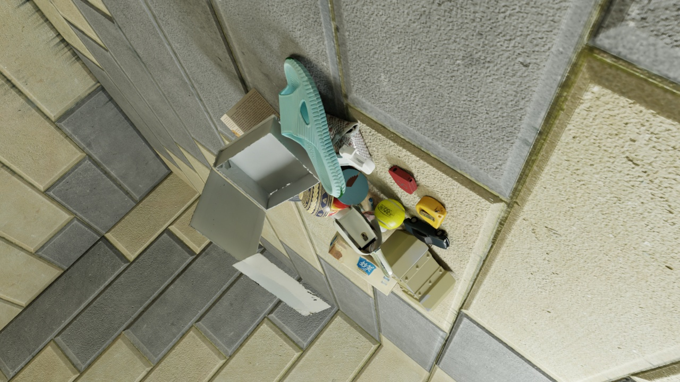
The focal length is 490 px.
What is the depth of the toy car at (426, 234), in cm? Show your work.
Edges: (403, 222), (449, 243)
Actual size parallel to the image plane ≈ 10.9 cm
Size in the image = √((449 - 403)² + (243 - 222)²) = 51 px
Depth = focal length × actual size / size in the image = 490 × 10.9 / 51 = 104.7 cm
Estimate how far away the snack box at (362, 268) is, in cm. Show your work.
Edges: (330, 241), (393, 287)
Actual size parallel to the image plane ≈ 22.6 cm
Size in the image = √((393 - 330)² + (287 - 241)²) = 78 px
Depth = focal length × actual size / size in the image = 490 × 22.6 / 78 = 142.0 cm
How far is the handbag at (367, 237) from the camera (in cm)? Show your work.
Edges: (336, 215), (392, 275)
Actual size parallel to the image plane ≈ 18.0 cm
Size in the image = √((392 - 336)² + (275 - 215)²) = 82 px
Depth = focal length × actual size / size in the image = 490 × 18.0 / 82 = 107.6 cm
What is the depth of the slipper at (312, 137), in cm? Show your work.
Edges: (291, 58), (331, 195)
Actual size parallel to the image plane ≈ 26.5 cm
Size in the image = √((331 - 291)² + (195 - 58)²) = 143 px
Depth = focal length × actual size / size in the image = 490 × 26.5 / 143 = 90.8 cm
